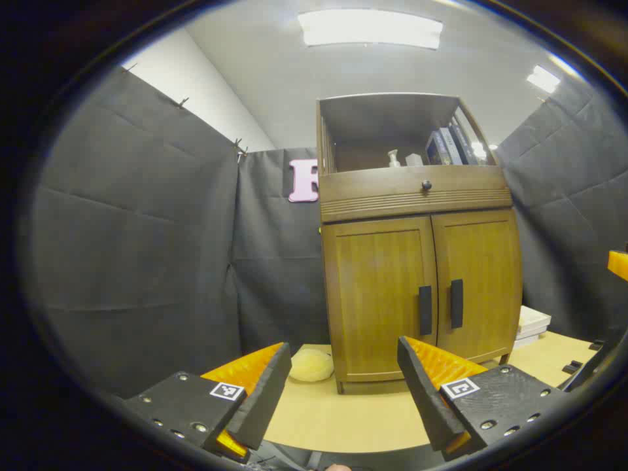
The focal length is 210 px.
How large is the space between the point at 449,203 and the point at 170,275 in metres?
1.15

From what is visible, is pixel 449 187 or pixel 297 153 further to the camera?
pixel 297 153

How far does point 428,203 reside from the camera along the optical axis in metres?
0.46

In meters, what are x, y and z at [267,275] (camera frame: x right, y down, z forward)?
(-0.278, 0.264, 1.184)

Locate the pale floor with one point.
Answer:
(348, 418)

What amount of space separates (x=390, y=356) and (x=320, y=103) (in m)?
1.06

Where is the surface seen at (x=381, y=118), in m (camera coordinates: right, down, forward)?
(0.289, -0.615, 0.781)

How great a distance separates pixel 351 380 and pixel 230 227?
3.892ft

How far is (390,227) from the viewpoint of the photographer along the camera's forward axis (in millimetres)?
476

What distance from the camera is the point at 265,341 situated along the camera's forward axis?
1.13 m

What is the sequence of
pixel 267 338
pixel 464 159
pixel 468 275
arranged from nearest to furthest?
1. pixel 468 275
2. pixel 464 159
3. pixel 267 338

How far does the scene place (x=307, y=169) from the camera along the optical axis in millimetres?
1291

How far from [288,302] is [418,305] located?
0.85 metres

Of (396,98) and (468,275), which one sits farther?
(396,98)

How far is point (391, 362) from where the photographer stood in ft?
1.41

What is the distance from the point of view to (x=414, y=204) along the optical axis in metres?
0.47

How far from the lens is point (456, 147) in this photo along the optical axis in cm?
59.3

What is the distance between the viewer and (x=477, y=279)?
0.39 metres
